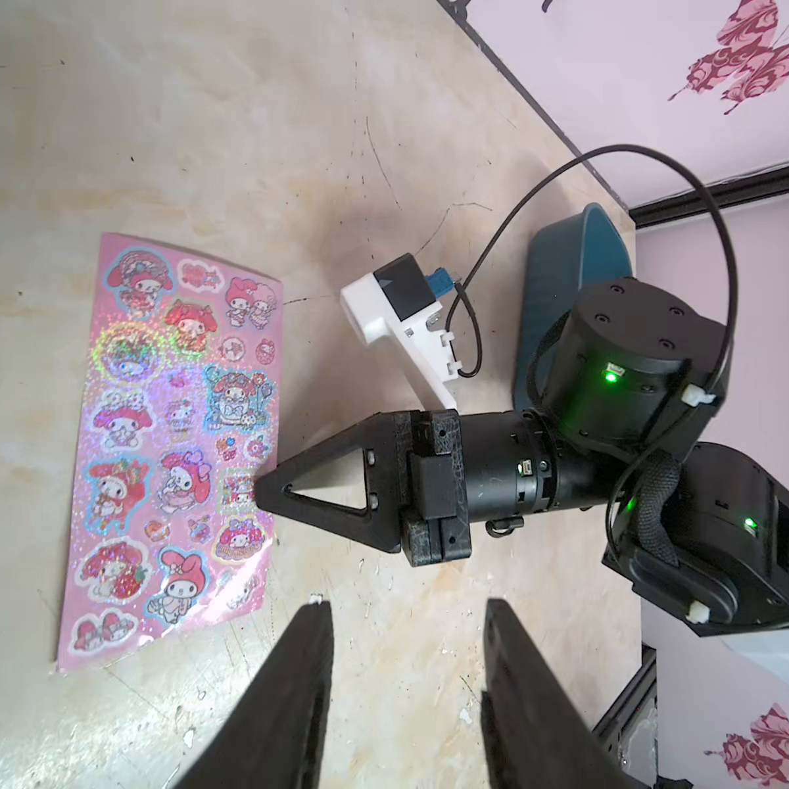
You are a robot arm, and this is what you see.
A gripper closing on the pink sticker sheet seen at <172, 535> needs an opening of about 81 mm.
